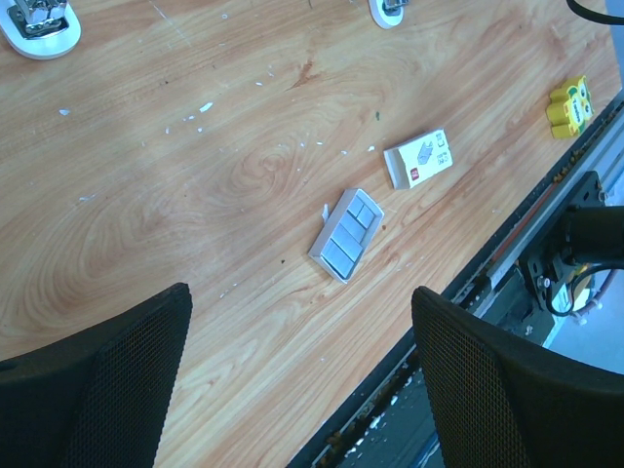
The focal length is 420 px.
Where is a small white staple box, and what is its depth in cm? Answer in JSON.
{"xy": [418, 158], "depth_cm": 30.8}
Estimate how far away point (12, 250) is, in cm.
18.1
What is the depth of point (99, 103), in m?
0.200
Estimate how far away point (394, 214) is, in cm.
31.8
